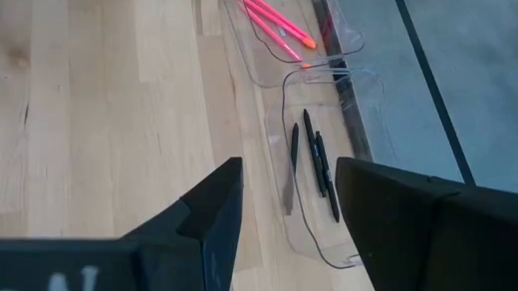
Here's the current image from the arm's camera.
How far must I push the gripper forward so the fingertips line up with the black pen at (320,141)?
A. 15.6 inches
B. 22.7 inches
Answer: A.
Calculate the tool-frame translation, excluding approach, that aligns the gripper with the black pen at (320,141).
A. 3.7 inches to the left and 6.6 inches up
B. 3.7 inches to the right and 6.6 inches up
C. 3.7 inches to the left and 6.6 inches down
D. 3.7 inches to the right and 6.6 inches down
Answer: D.
